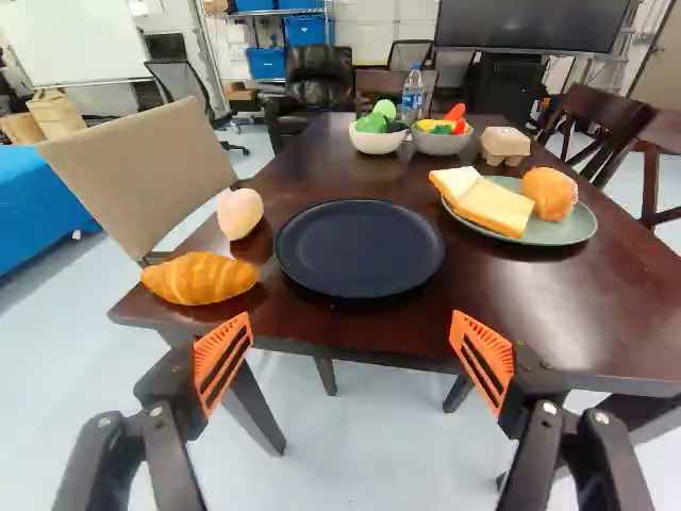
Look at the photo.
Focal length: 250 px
> Looking at this photo, what's the depth of the dark plate at (360, 246)?
Approx. 39.5 cm
> Quick one: depth of the green plate at (570, 226)?
Approx. 42.4 cm
> Where along the depth axis is the croissant at (199, 280), counting from the camera?
Approx. 29.6 cm
